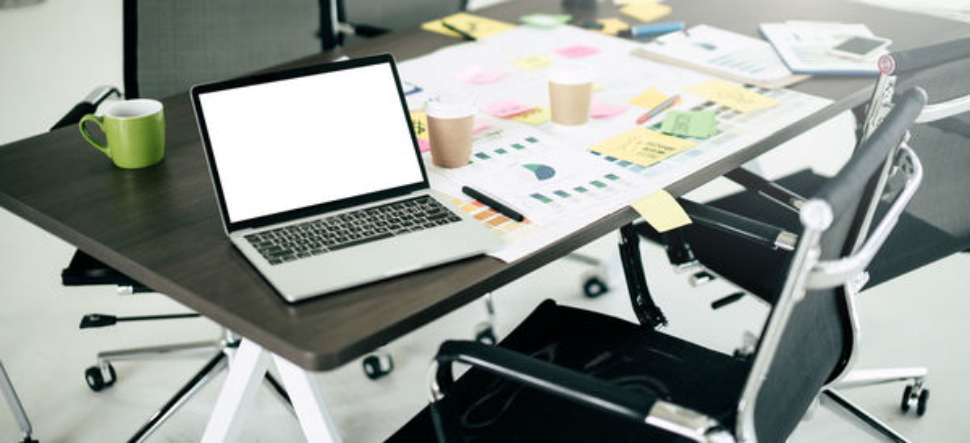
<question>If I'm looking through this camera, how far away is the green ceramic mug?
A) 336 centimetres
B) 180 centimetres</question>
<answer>B</answer>
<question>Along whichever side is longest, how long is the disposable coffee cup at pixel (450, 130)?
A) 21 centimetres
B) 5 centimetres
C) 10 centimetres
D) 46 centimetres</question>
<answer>C</answer>
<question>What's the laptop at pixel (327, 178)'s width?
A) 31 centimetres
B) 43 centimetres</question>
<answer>A</answer>
